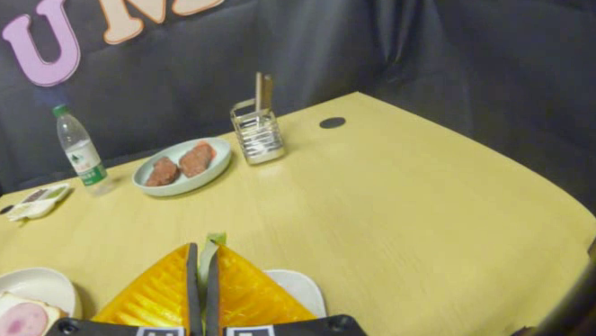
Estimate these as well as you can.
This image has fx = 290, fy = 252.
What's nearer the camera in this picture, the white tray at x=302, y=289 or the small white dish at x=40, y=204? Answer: white tray
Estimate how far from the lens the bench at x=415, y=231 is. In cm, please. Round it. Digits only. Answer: 31
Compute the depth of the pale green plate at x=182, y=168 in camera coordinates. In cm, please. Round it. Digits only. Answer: 55
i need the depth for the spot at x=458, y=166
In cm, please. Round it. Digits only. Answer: 39
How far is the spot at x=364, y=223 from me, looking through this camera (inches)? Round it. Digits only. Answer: 13
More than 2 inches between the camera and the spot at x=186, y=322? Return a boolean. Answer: true
